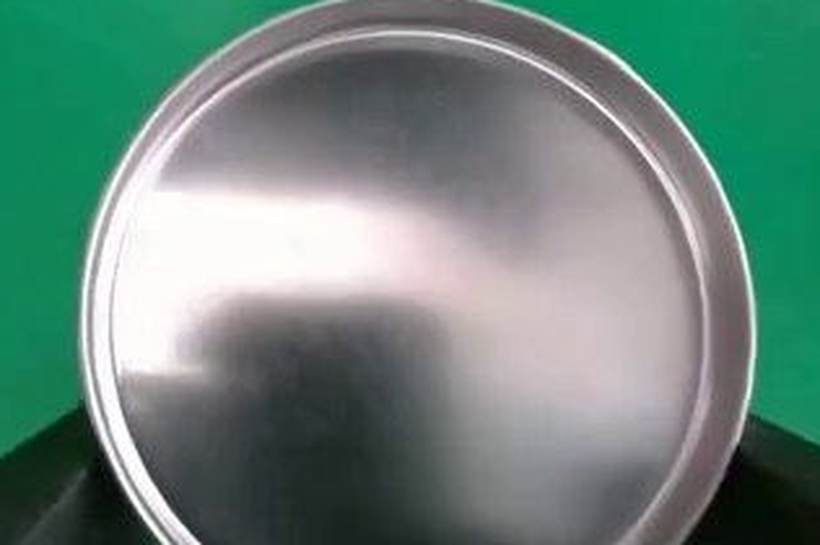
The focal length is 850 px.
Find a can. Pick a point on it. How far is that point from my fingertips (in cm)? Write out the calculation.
Where the fingertips would meet: pixel (420, 422), depth ~ 10.9 cm
Can: pixel (419, 336), depth ~ 8.1 cm
Forward = object depth - fingertip depth = 8.1 - 10.9 = -2.8 cm
Right of the fingertips ~ -0.3 cm
Down from the fingertips ~ -1.3 cm
Distance = sqrt(forward**2 + right**2 + down**2) = sqrt((-2.8)**2 + (-0.3)**2 + (-1.3)**2) = 3.1 cm
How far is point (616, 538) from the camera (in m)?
0.079
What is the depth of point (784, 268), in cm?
19.0
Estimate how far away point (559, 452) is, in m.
0.080
